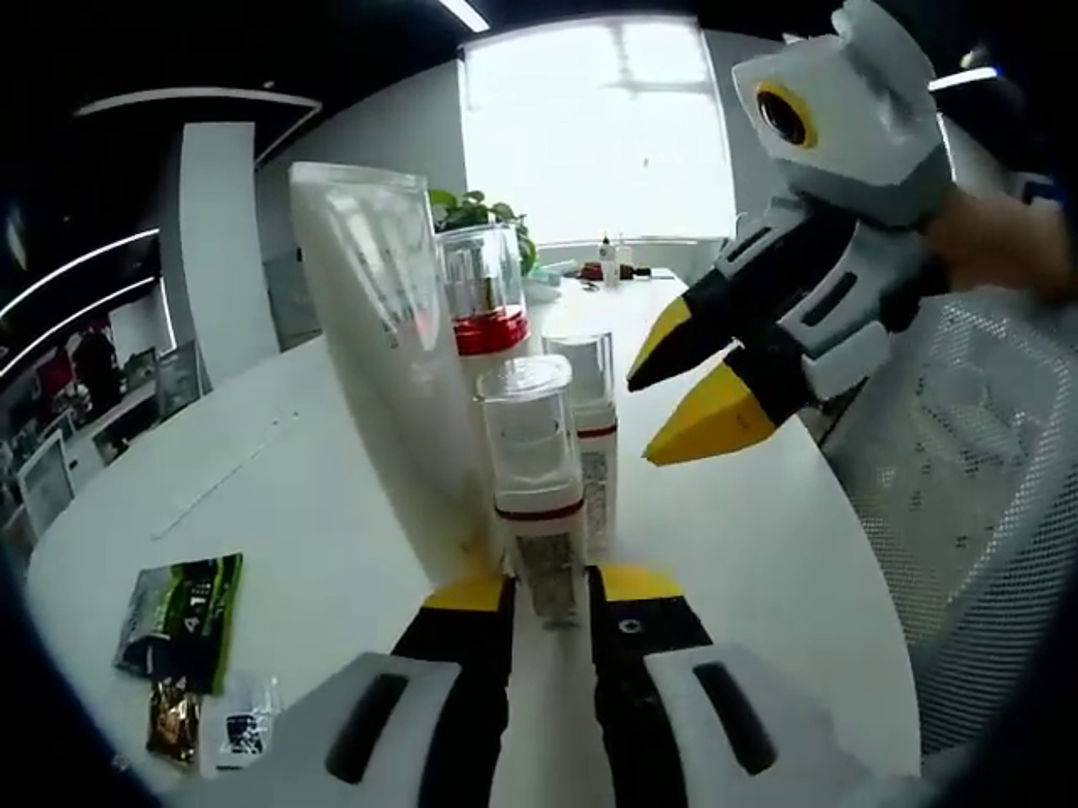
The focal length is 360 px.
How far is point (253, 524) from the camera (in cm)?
20.7
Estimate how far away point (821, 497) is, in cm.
18.6
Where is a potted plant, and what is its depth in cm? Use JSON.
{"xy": [465, 211], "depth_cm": 80.8}
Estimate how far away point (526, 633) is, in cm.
14.1
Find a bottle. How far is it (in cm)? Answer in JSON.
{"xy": [522, 394], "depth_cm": 8.7}
